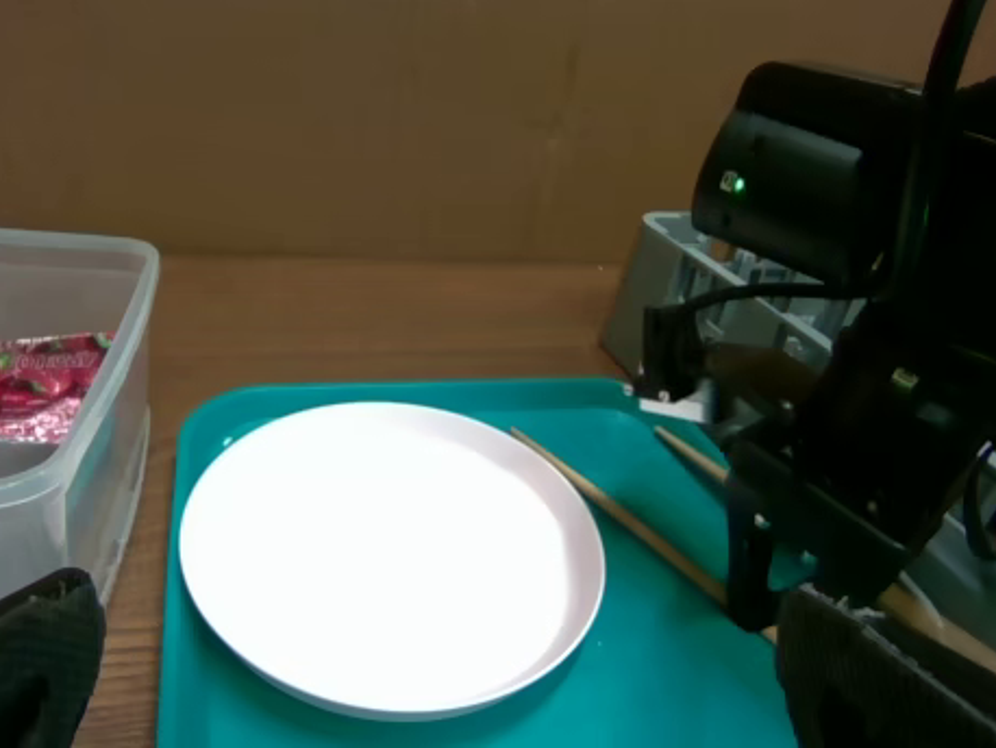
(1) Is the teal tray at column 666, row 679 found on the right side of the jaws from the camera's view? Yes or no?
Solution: yes
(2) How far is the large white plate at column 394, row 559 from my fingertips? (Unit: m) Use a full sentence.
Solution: Measured at the fingertips, my distance to the large white plate at column 394, row 559 is 0.235 meters.
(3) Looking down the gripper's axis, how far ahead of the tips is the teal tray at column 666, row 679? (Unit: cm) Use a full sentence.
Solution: The teal tray at column 666, row 679 lies ahead of the gripper tips, along the gripper axis, by 13.3 centimeters.
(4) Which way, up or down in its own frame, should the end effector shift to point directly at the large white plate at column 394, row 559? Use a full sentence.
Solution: In the gripper's own frame, pointing straight at the large white plate at column 394, row 559 requires the gripper to move down.
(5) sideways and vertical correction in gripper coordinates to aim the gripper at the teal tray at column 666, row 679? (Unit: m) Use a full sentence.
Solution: The alignment correction needed for the teal tray at column 666, row 679 in gripper coordinates is 0.093 meters to the right and 0.175 meters down.
